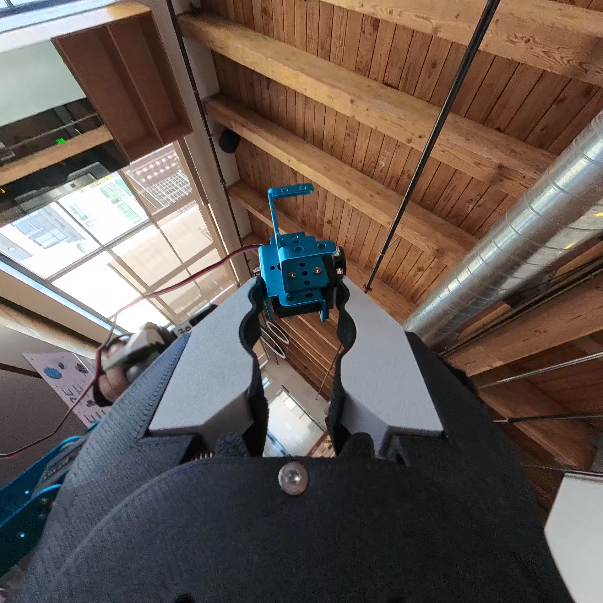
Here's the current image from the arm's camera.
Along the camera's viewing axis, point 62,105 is 2076 mm out.
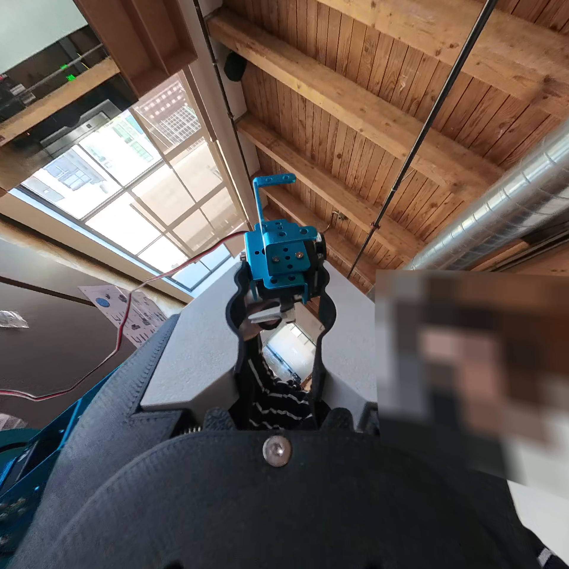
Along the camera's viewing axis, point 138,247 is 4636 mm out.
